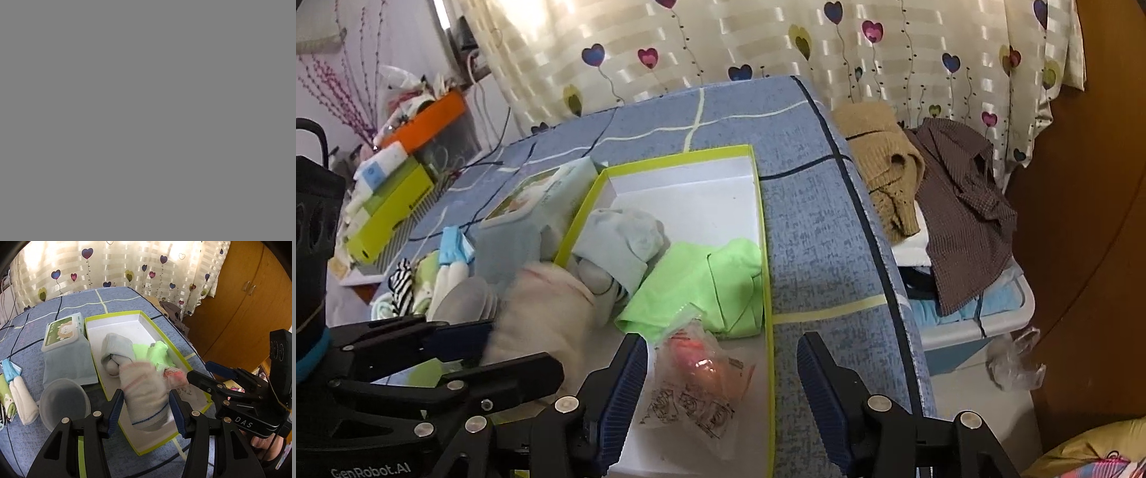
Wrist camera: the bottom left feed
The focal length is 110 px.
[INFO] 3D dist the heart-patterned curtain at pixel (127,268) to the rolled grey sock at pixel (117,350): 22.5 inches
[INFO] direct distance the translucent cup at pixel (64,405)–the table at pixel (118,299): 15.6 inches
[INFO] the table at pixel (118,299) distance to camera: 14.5 inches
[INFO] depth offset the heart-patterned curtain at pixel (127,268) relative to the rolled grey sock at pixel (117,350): 10.8 inches
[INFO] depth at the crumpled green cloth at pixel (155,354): 8.4 inches
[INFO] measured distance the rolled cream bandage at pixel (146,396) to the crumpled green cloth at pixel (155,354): 5.1 inches
